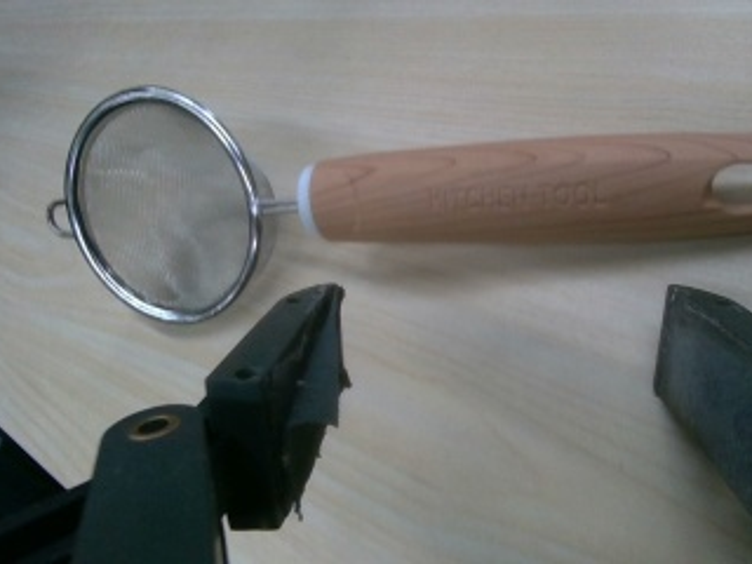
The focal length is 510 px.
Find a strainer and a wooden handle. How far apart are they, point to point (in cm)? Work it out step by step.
Strainer: pixel (168, 203), depth ≈ 18.5 cm
Wooden handle: pixel (579, 189), depth ≈ 11.2 cm
Gap in the image plane ≈ 13.2 cm
Depth gap = 18.5 - 11.2 = 7.3 cm
Straight-line distance = √(gap in the image plane² + depth gap²) = √(13.2² + 7.3²) = 15.1 cm
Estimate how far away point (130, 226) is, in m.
0.18
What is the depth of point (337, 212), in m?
0.13
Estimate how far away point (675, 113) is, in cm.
13.1
